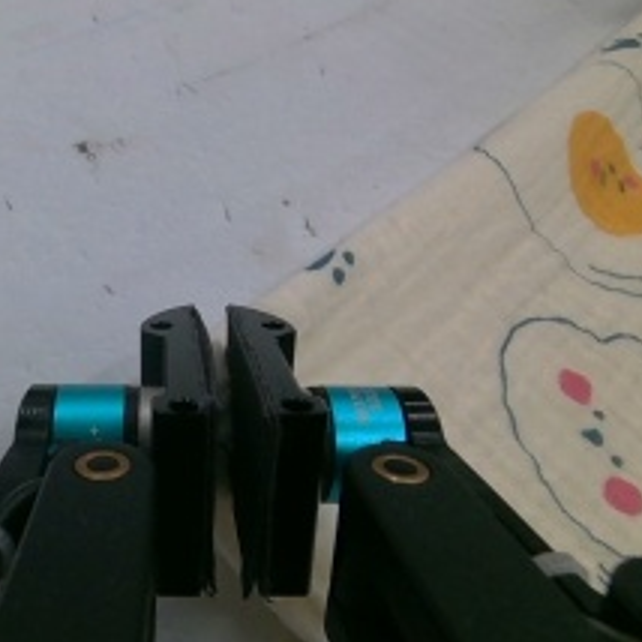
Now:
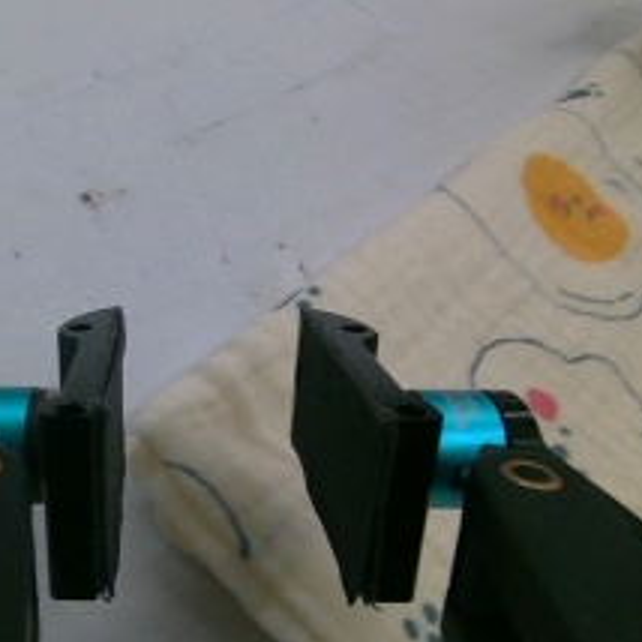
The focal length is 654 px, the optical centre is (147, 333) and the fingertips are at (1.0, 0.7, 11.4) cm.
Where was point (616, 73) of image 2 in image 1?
out of view
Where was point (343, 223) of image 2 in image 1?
[352, 180]
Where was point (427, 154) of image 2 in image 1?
[444, 111]
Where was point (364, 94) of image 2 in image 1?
[376, 46]
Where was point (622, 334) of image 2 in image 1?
out of view
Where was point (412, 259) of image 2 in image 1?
[443, 230]
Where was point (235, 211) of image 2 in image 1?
[239, 165]
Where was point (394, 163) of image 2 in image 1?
[409, 120]
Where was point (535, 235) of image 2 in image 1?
[569, 206]
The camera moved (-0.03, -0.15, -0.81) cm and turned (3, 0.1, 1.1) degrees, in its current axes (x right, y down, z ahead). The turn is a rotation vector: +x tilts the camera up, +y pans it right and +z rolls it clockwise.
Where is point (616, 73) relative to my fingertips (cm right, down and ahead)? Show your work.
In image 1: out of view, so can't triangulate
Estimated depth: about 23.7 cm
Right of the camera: about 17.2 cm
Down from the camera: about -9.5 cm
From the fingertips = (right, down, depth) - fingertips = (17.2, -9.5, 23.7) - (1.0, 0.7, 11.4) = (16.2, -10.2, 12.3) cm
Would closing now pinch that exact spot? no
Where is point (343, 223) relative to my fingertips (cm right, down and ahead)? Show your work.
In image 1: (352, 180)
Lens distortion: small
Without the rotation = (352, 180) rotated by (-3, -0.1, -1.1) degrees = (346, 212)
Disparity in y = 212 - 223 = -11 px
Pixels from centre = 212 - 333 = -121 px
Depth = (focal length * move down - pixels from centre * move ahead) / disparity = (654 * (-0.15) - (-121) * (-0.81)) / (-11) = (-98.1 - 98.01) / (-11) = -196.11 / (-11) = 17.8 cm
Right of the camera = (x - centre x) * depth / focal length = (343 - 147) * 17.8 / 654 = 5.3 cm
Down from the camera = (y - centre y) * depth / focal length = (223 - 333) * 17.8 / 654 = -3.0 cm
From the fingertips = (right, down, depth) - fingertips = (5.3, -3.0, 17.8) - (1.0, 0.7, 11.4) = (4.3, -3.7, 6.4) cm
Would closing now pinch that exact spot? no
